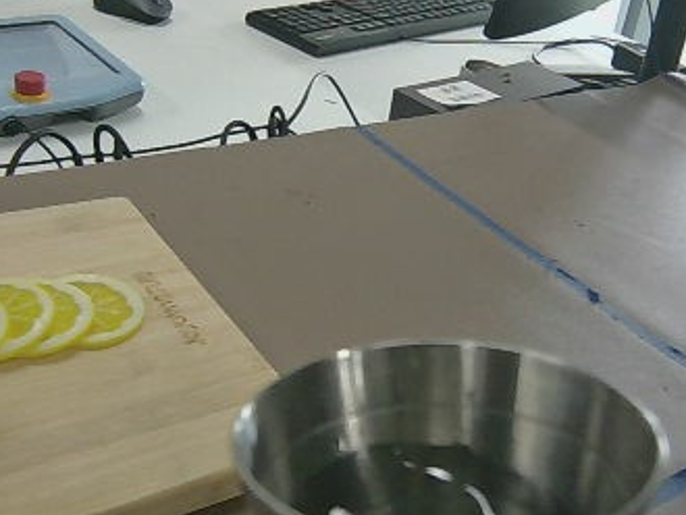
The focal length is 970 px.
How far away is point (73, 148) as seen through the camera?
0.83 metres

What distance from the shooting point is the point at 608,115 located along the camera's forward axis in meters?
0.90

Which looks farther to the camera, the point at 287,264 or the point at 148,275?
the point at 287,264

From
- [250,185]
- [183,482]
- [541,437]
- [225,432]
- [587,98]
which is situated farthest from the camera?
[587,98]

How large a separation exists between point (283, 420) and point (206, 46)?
1.10m

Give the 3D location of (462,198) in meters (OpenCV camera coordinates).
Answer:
(0.087, -0.043, 0.700)

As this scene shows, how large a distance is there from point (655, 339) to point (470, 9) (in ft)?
3.15

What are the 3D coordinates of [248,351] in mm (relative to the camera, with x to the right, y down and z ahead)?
(-47, 47, 480)

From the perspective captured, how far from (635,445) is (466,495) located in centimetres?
2.8

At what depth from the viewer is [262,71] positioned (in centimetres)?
113.7

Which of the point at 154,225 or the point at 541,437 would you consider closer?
the point at 541,437

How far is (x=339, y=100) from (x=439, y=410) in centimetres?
97.0

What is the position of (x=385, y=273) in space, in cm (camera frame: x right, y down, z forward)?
(2.6, 1.0, 59.7)

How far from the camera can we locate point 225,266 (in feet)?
1.88

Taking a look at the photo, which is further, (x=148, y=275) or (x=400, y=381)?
(x=148, y=275)

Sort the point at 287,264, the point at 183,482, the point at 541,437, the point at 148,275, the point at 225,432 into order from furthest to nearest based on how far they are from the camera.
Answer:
the point at 287,264
the point at 148,275
the point at 225,432
the point at 183,482
the point at 541,437

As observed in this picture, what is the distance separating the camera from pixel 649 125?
2.918ft

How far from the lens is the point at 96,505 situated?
0.38 metres

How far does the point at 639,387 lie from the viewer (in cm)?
53.2

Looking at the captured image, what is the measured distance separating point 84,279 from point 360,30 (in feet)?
2.79

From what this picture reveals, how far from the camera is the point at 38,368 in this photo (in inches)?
17.52

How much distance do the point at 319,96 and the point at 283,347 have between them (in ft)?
2.06

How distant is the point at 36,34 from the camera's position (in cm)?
105.4
